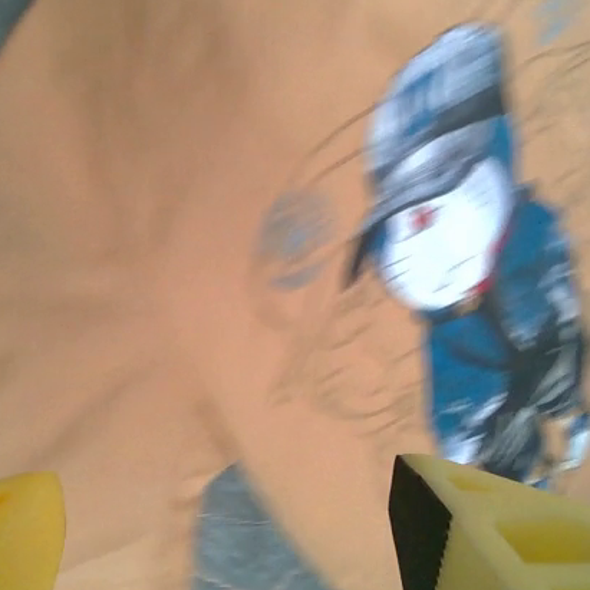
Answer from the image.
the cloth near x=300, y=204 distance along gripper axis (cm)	18.7
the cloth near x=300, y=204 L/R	right
